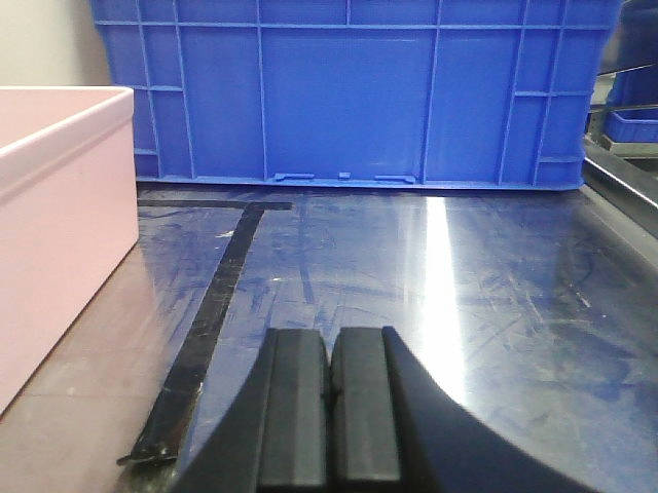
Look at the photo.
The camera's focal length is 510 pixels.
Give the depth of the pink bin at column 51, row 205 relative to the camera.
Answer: approximately 23.9 cm
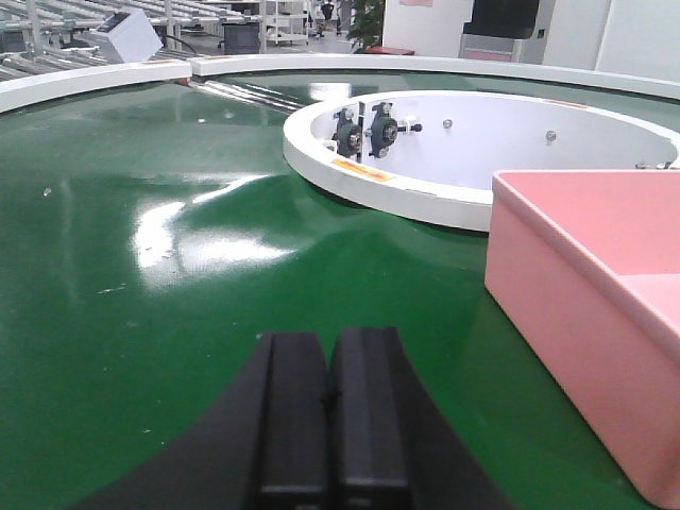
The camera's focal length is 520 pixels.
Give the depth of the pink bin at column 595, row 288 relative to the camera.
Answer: approximately 29.4 cm
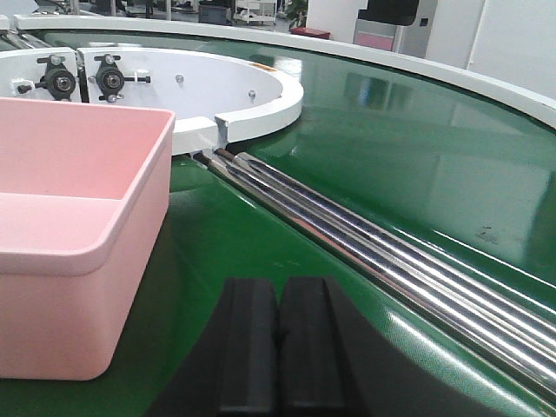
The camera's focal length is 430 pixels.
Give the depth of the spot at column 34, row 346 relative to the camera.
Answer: approximately 24.4 cm
